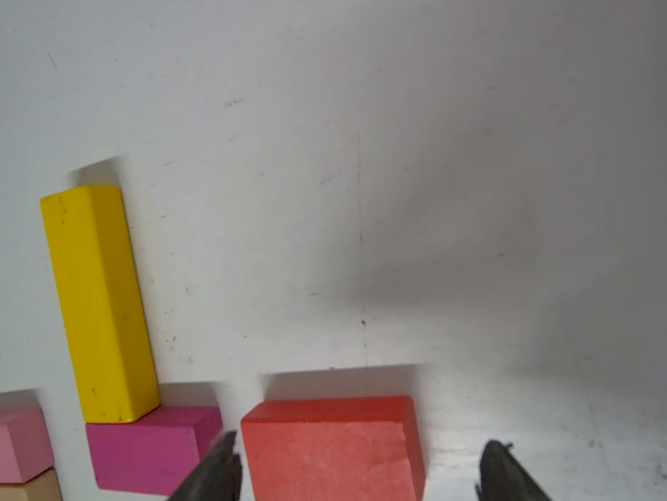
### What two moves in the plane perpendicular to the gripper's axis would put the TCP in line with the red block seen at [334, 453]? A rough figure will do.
Left 1 cm, down 2 cm.

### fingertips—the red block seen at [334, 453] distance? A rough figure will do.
About 3 cm.

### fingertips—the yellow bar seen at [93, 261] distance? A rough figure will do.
About 13 cm.

